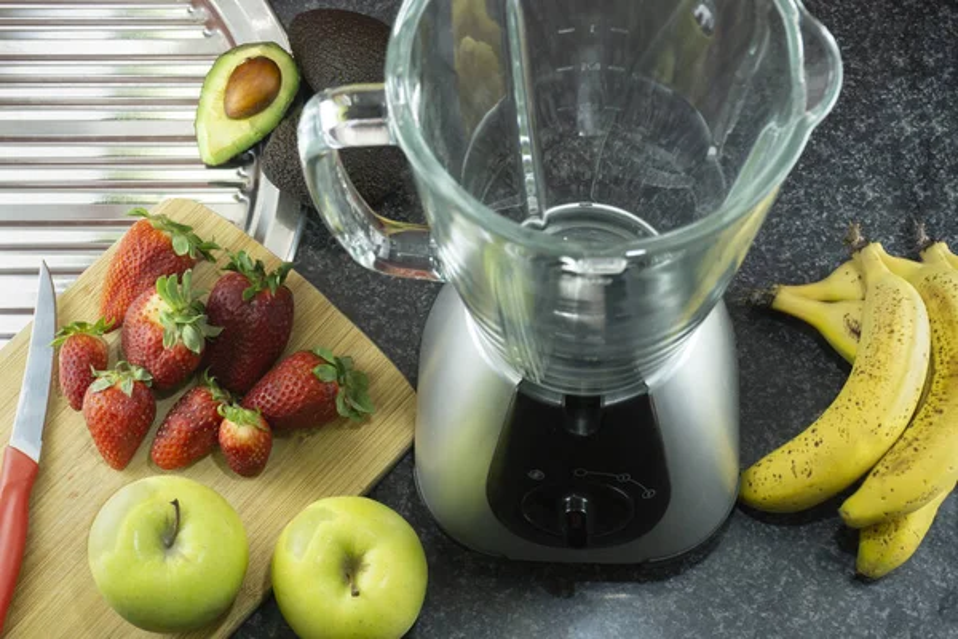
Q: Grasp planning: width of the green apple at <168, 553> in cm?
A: About 7.8 cm
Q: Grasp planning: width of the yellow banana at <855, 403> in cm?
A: About 3.7 cm
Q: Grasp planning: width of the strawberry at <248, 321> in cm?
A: About 4.7 cm
